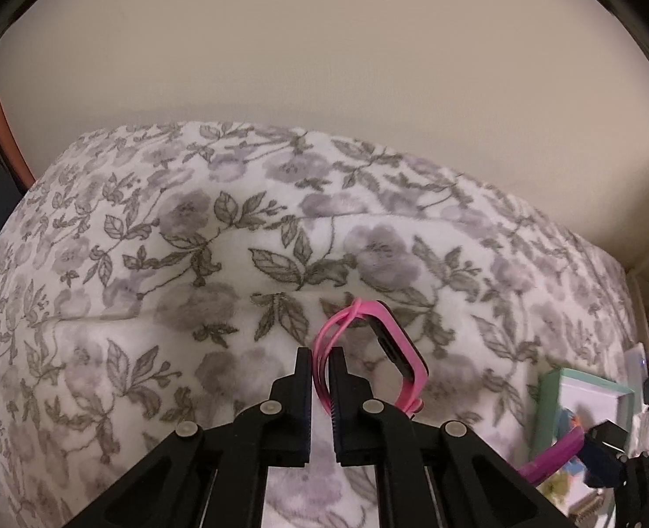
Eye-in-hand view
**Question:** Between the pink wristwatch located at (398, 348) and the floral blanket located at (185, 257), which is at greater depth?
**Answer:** the floral blanket

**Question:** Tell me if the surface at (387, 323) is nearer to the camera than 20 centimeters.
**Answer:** yes

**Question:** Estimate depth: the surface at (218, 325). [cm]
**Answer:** 19 centimeters

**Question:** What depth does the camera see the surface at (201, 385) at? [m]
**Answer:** 0.17 meters

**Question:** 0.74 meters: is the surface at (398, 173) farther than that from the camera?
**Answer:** no

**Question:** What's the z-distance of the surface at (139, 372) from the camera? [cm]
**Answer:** 17 centimeters

